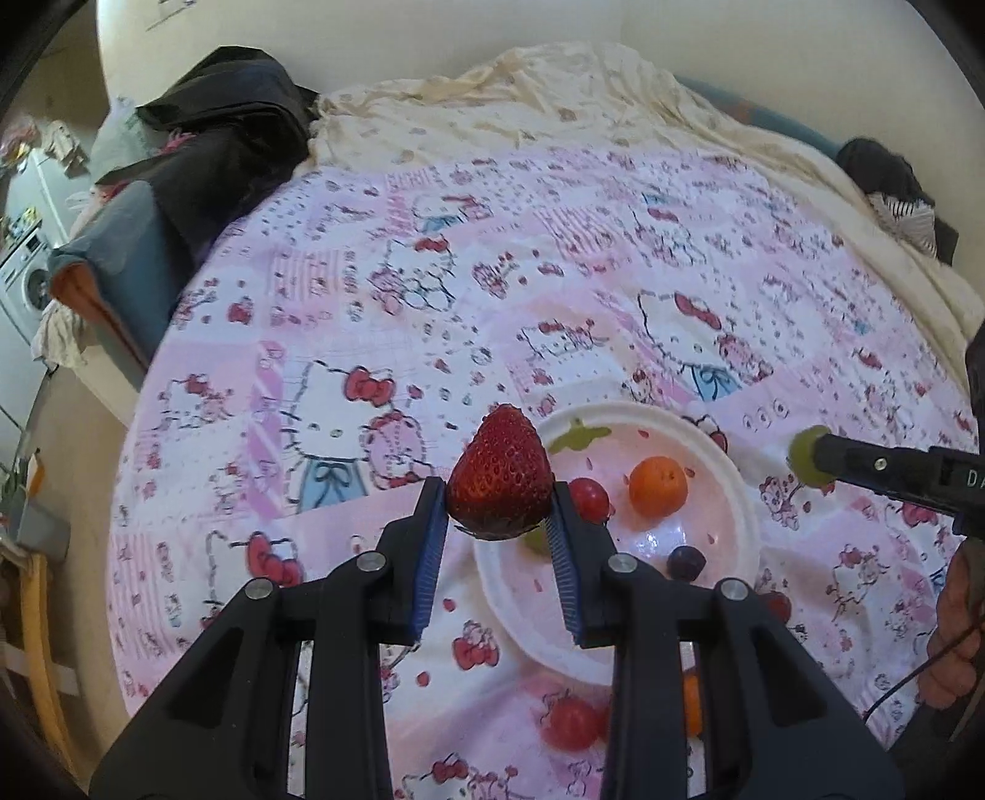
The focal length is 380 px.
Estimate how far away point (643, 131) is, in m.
0.794
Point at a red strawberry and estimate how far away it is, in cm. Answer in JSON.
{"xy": [500, 477], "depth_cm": 10.6}
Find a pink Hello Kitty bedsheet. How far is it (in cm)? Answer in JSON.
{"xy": [431, 296], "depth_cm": 35.9}
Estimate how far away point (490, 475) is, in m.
0.106
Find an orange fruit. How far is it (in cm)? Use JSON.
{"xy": [657, 485], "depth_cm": 22.6}
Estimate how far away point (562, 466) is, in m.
0.262
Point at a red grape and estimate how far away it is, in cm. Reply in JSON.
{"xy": [588, 497], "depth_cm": 23.1}
